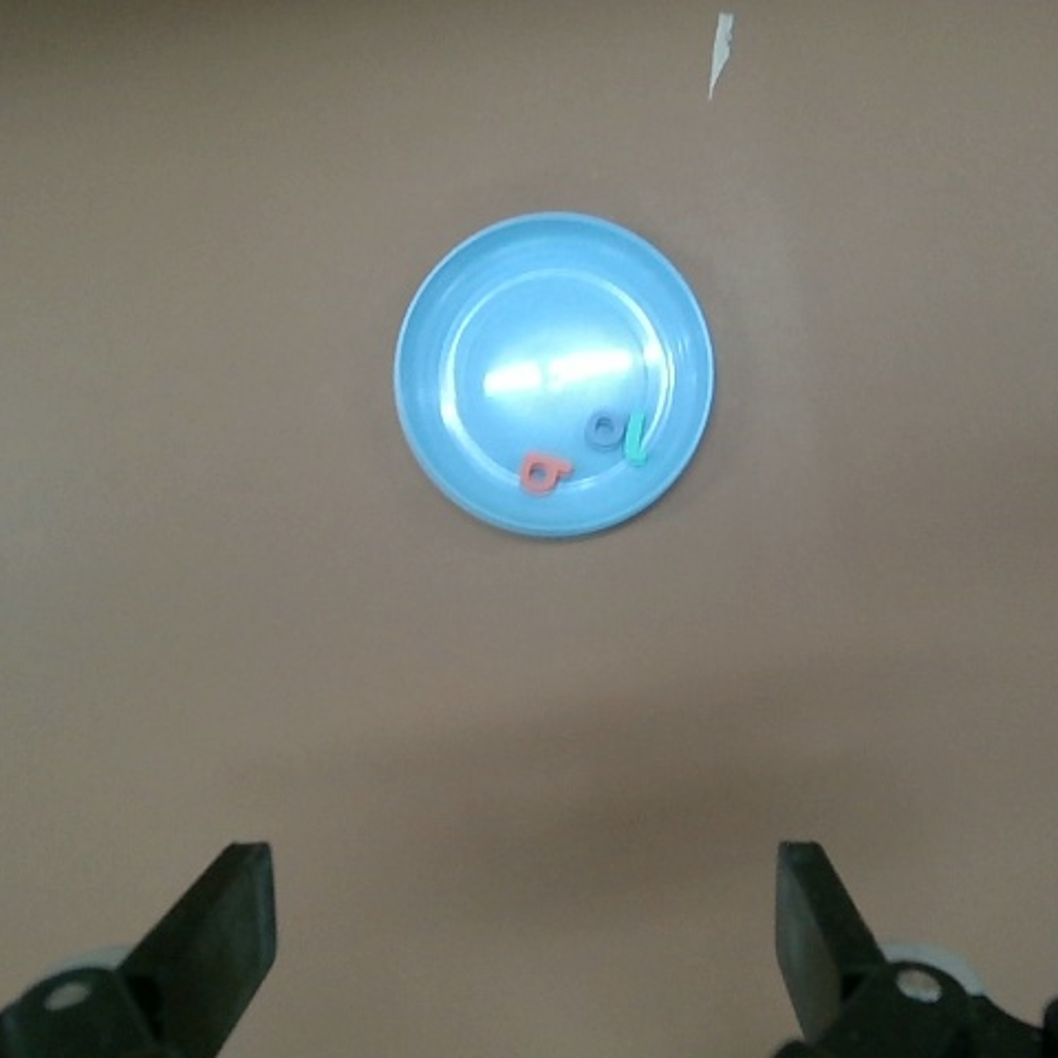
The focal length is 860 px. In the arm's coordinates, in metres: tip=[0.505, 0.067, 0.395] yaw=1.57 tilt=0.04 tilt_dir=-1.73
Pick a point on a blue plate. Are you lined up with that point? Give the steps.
Blue plate: at (510, 331)
Spot straight below the gripper: (590, 584)
Offset right in the picture ≈ -0.048 m
Offset up in the picture ≈ 0.163 m
Picture right, in the arm's axes = (cos(yaw), sin(yaw)) = (cos(1.57), sin(1.57)) = (0.001, 1.000)
Picture up, in the arm's axes = (-sin(yaw), cos(yaw)) = (-1.000, 0.001)
Move = offset right × picture right + offset up × picture up = -0.048 × (0.001, 1.000) + 0.163 × (-1.000, 0.001) = (-0.163, -0.048) m
New position = tip + move = (0.505, 0.067) + (-0.163, -0.048) = (0.342, 0.019) m
Length of the move = √((-0.163)² + (-0.048)²) = 0.170 m
Lined up (within 0.02 m)? 0.170 ≥ 0.02, so no
